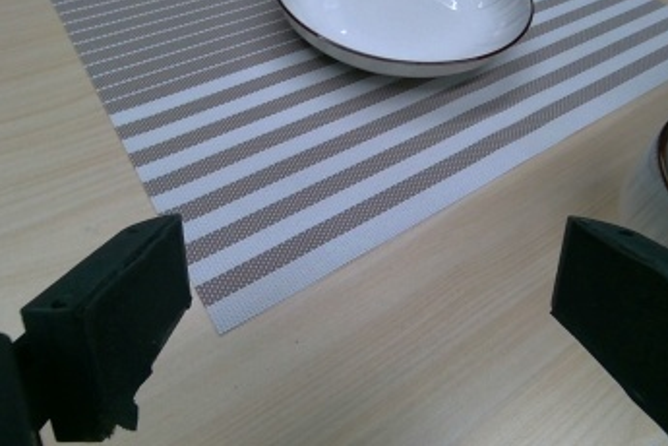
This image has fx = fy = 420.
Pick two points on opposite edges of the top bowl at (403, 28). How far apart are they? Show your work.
Real span ~ 14.9 cm
Edges: (295, 29), (527, 29)
Span in the image = 527 - 295 = 232 px
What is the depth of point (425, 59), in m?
0.285
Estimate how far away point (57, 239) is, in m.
0.200
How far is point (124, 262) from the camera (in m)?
0.073
